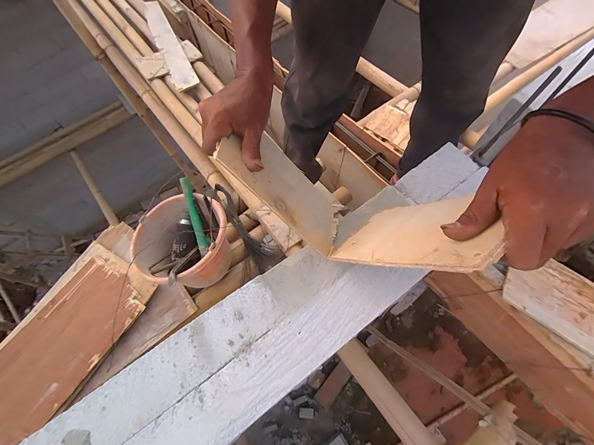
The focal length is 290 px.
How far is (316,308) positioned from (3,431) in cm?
98.2

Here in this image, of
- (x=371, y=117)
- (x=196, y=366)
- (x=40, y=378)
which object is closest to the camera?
(x=196, y=366)

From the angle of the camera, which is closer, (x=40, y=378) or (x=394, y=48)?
(x=40, y=378)

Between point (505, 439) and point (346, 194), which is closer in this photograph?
point (505, 439)

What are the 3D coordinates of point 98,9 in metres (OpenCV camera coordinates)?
(-1.149, -1.236, 1.692)

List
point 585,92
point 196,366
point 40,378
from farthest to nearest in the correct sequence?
point 40,378, point 196,366, point 585,92

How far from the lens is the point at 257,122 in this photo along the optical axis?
35.3 centimetres

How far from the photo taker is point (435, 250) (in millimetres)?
258

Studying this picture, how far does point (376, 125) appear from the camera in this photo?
1.243 meters

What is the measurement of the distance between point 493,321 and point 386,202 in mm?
743

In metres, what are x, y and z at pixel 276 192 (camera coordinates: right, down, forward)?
(-0.027, -0.040, 0.383)

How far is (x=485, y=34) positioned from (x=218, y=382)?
0.660 metres

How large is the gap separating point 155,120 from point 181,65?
105.1 cm

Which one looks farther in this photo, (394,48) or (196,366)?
(394,48)

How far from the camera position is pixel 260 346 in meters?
0.387

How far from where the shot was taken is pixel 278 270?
1.457 feet

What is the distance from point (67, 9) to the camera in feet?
5.486

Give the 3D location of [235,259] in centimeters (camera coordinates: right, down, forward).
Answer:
(-20.8, 12.8, 99.1)

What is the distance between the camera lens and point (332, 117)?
665 millimetres

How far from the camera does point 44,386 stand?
81.9cm

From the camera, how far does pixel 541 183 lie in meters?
0.204

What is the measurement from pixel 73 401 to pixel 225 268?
1.788 feet

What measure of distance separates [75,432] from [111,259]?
76.3 centimetres
